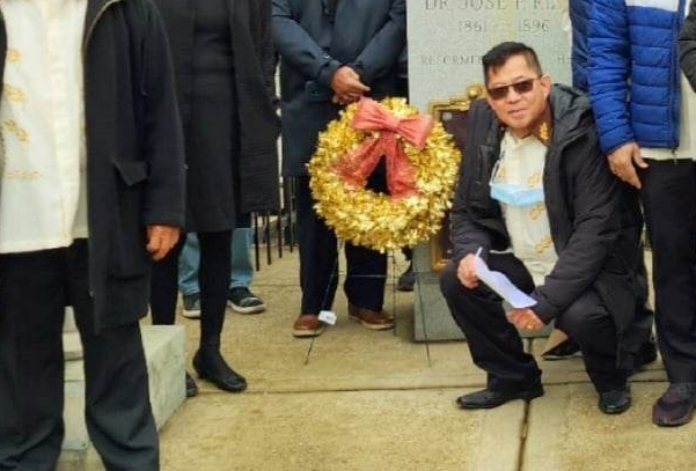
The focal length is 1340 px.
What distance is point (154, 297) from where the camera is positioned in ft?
17.2

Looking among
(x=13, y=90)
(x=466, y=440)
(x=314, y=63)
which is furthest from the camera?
(x=314, y=63)

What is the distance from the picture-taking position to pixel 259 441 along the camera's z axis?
4.76 metres

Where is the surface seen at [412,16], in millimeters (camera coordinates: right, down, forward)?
(285, -964, 5827)

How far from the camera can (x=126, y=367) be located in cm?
421

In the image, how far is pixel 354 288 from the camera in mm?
6223

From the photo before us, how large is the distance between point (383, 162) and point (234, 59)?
93 cm

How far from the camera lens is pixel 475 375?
5.38 m

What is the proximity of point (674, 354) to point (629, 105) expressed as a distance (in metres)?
0.89

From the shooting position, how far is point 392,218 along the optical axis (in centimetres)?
560

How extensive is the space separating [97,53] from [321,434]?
5.40ft

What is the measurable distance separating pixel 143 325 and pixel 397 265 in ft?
6.87

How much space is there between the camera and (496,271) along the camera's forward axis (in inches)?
192

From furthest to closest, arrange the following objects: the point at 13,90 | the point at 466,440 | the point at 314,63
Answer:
the point at 314,63 → the point at 466,440 → the point at 13,90

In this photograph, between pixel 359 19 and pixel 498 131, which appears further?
pixel 359 19

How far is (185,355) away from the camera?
5.52m

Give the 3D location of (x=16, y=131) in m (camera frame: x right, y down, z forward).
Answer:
(-0.97, -0.31, 3.96)

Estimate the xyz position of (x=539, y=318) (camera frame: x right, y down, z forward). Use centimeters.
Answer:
(67, 29, 467)

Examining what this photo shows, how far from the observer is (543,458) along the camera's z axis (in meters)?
4.45

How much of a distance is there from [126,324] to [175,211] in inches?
15.0

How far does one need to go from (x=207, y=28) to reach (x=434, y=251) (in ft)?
4.89

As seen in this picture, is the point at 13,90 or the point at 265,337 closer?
the point at 13,90
